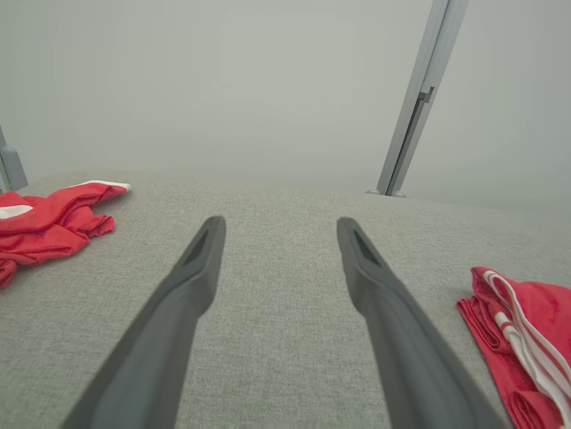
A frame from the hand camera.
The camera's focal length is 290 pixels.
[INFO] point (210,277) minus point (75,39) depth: -50.7 cm
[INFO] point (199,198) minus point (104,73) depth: -24.9 cm
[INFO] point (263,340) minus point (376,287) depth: 13.9 cm
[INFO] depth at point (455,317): 24.4 cm
